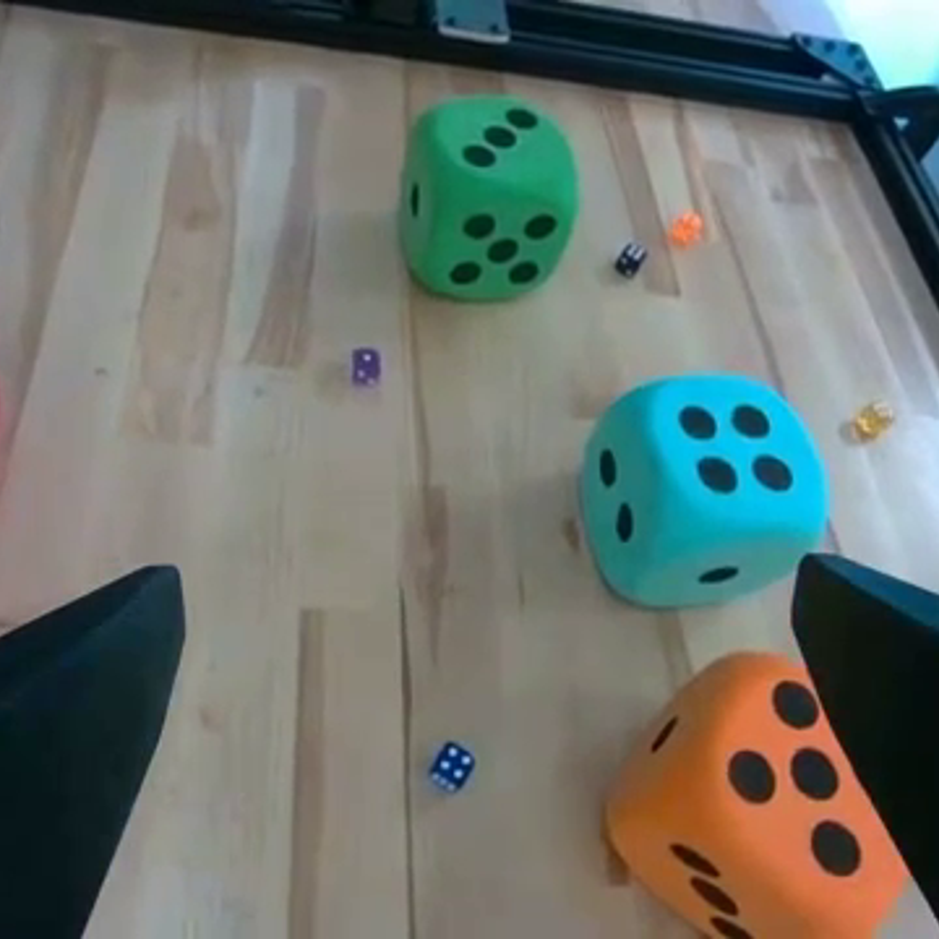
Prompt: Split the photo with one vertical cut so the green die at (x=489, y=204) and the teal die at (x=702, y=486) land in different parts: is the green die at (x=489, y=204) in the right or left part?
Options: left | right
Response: left

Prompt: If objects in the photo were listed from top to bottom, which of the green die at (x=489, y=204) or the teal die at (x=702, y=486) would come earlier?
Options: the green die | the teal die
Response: the green die

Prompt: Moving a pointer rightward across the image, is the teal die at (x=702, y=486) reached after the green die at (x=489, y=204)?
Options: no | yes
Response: yes

